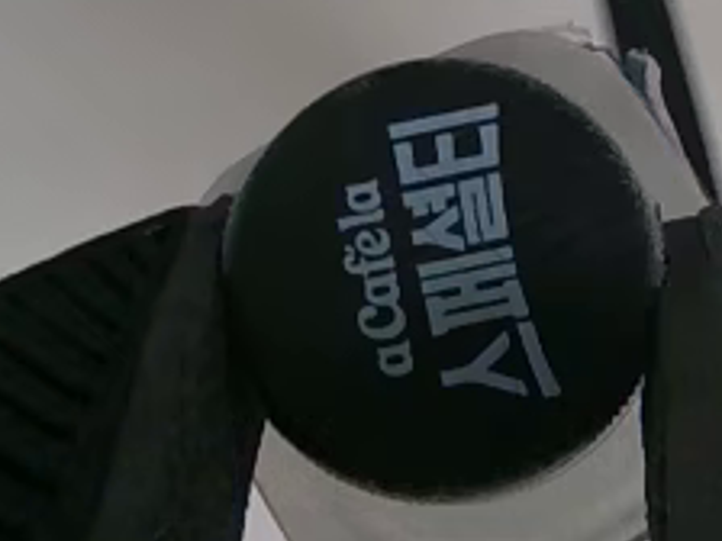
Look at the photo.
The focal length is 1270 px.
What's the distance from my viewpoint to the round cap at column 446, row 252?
10.7 centimetres.
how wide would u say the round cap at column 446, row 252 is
3.6 centimetres.
